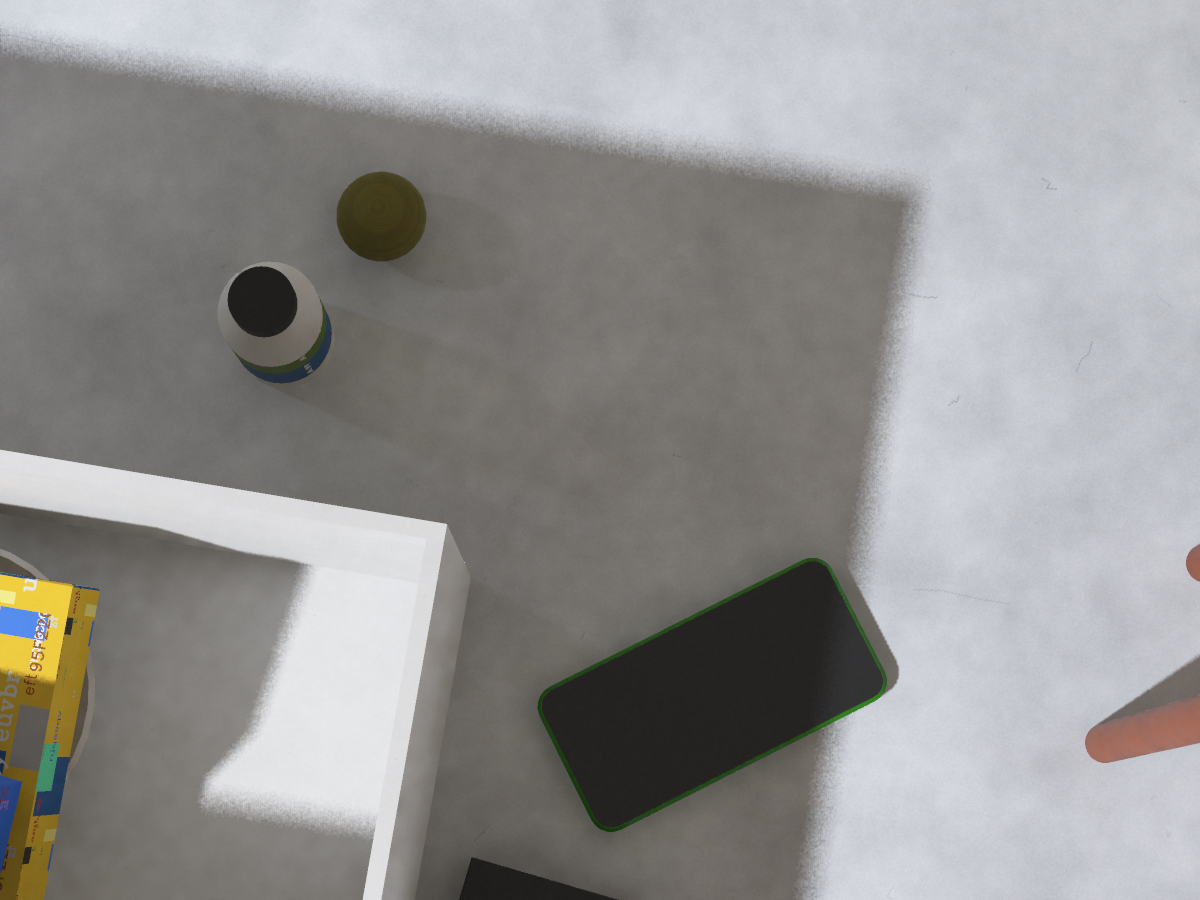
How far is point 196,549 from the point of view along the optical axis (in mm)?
1427

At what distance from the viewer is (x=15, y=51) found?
146.4cm

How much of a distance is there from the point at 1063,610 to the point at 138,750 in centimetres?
44.2

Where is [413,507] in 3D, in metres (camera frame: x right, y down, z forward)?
(-0.089, 0.027, 1.433)

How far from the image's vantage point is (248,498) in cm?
121.2

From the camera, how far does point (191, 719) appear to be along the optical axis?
1416 millimetres

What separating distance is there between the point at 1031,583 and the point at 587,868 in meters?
0.25

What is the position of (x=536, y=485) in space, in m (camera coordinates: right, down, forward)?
(-0.030, 0.017, 1.435)

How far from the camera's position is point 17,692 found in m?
1.32

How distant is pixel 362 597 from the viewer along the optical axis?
4.673 ft

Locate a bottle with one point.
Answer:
(276,324)

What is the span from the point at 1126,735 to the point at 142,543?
1.538 ft

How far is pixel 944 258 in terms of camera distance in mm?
1450

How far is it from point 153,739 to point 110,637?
0.05 m

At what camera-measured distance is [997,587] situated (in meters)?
1.43
